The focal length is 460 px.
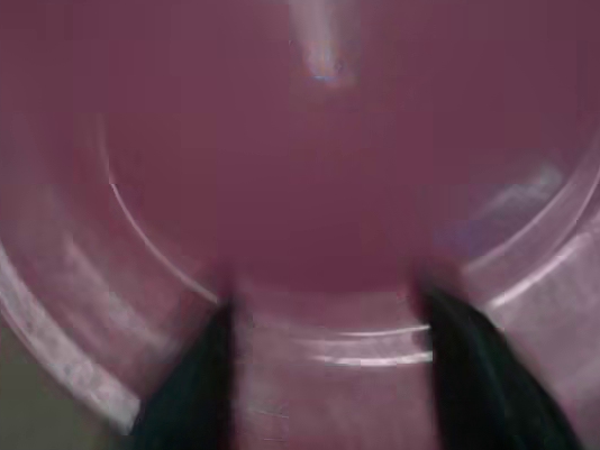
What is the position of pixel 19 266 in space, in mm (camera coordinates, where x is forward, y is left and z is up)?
(133, 84, -13)

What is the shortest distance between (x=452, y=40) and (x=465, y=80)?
1.1cm

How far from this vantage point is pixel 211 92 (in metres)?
0.132

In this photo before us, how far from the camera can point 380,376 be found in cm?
13.2

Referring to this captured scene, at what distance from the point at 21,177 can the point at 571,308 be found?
0.164 meters

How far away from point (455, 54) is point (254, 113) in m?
0.057

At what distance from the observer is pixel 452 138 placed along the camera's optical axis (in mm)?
127

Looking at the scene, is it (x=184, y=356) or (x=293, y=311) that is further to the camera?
(x=293, y=311)

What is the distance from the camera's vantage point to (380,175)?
130 mm

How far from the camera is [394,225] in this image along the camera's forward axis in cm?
13.2

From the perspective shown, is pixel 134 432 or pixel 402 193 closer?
pixel 134 432

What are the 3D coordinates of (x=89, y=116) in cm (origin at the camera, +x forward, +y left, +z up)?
(13.8, 6.4, 3.3)

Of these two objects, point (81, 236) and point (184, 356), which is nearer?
point (184, 356)

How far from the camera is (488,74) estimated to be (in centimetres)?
12.2

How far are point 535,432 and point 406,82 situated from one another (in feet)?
0.300

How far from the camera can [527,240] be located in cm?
13.2

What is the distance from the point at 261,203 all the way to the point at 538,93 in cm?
8.1

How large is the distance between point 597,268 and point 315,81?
0.311 ft

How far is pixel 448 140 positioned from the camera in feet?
0.418

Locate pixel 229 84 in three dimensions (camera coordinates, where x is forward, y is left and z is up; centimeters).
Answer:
(13.1, 2.0, 4.0)

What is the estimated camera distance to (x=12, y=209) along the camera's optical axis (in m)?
0.134
